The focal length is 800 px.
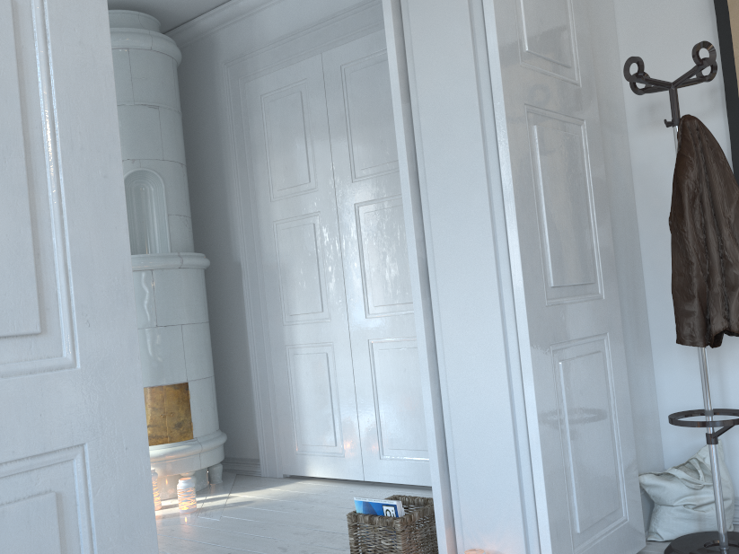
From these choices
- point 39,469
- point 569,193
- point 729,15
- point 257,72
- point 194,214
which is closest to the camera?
point 39,469

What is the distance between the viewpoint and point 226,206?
4925 millimetres

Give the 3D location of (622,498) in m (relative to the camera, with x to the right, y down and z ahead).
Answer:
(0.84, 0.73, 2.64)

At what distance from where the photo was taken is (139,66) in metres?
4.42

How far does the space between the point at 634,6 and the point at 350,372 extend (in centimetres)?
222

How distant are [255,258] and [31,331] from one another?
11.7ft

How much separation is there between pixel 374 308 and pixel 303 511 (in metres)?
1.08

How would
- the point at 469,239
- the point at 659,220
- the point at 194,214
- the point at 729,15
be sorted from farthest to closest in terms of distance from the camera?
the point at 194,214
the point at 659,220
the point at 729,15
the point at 469,239

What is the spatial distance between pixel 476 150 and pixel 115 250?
4.43 feet

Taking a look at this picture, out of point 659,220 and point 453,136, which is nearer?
point 453,136

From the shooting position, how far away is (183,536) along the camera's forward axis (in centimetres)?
352

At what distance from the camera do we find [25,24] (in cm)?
117

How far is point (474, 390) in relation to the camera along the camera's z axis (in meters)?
2.39

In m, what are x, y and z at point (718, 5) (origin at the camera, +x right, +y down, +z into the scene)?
(1.28, -0.99, 2.95)

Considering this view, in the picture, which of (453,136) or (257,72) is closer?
(453,136)

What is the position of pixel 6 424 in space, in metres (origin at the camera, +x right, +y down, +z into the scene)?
(-0.49, 0.20, 1.07)

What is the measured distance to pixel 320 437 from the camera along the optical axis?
4.41 meters

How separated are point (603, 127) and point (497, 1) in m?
0.92

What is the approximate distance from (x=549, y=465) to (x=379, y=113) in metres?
2.31

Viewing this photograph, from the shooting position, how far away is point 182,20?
16.1 feet

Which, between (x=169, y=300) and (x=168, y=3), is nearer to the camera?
(x=169, y=300)

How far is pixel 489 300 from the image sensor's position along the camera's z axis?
2.35m

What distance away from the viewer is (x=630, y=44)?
3.20m
